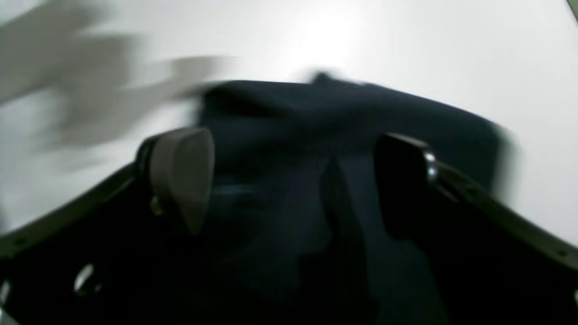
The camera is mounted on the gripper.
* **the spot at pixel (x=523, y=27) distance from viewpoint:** 29.2 centimetres
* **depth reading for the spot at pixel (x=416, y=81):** 24.2 centimetres
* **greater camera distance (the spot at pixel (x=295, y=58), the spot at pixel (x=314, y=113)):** the spot at pixel (x=295, y=58)
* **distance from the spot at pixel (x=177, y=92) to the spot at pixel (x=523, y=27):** 39.5 centimetres
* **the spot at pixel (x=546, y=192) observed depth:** 28.6 centimetres
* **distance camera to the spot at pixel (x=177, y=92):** 18.2 centimetres
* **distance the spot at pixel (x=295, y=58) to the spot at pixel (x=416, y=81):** 12.4 centimetres
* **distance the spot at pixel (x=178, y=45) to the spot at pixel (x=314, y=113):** 11.6 centimetres
